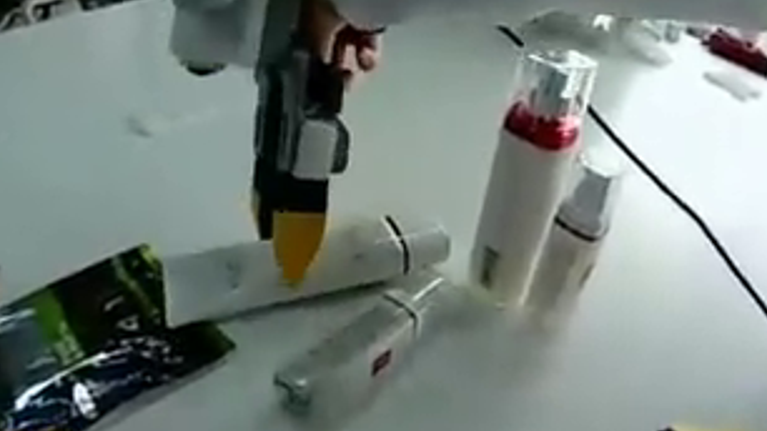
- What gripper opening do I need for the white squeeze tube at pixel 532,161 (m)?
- I'd estimate 0.044 meters.
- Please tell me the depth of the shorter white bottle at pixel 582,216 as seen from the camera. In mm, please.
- 273 millimeters.
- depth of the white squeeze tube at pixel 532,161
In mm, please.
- Roughly 281 millimeters.
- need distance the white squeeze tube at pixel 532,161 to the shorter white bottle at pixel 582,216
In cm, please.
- 4.1 centimeters or so.
